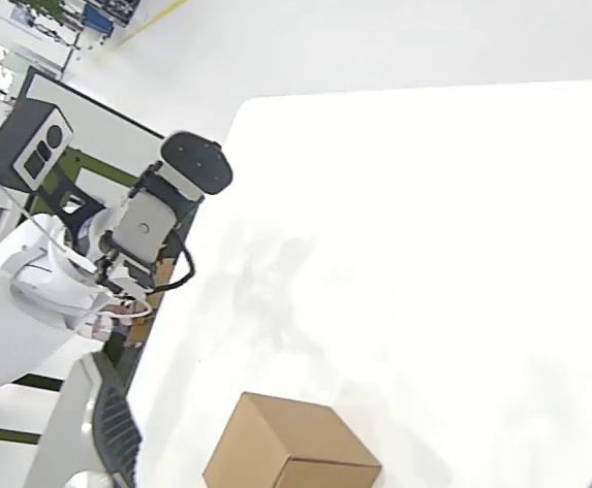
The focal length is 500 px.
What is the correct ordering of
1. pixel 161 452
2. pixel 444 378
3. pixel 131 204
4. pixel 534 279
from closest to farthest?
pixel 534 279
pixel 444 378
pixel 131 204
pixel 161 452

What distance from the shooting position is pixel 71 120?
176.5 cm

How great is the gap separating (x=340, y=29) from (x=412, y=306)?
207.7 centimetres

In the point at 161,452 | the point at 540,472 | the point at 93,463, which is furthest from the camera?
the point at 161,452

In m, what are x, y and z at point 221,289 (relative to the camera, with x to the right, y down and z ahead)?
(-0.097, 0.056, 0.645)

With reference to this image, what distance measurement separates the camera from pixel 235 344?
0.569 metres

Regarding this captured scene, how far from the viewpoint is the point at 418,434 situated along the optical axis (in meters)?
0.311

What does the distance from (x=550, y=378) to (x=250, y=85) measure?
2749 mm

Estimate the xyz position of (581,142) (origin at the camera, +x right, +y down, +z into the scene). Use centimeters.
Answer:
(17.2, -6.5, 28.6)

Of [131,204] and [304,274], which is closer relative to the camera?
[131,204]

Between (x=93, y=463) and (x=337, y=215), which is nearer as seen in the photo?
(x=93, y=463)

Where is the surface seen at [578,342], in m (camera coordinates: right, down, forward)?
(0.151, 0.051, 0.243)

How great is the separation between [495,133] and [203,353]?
1.437ft

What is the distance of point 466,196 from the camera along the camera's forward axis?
0.352 metres

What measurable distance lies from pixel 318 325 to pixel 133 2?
253.33 inches

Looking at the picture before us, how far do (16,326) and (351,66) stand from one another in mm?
1734

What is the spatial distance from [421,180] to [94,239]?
0.276 metres

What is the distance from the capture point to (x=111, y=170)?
3.736 feet

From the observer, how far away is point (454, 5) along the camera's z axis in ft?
5.251

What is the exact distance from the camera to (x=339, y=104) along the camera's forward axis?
556mm

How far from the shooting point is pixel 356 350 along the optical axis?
0.395 m

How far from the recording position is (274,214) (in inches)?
23.47

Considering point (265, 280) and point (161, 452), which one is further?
point (161, 452)
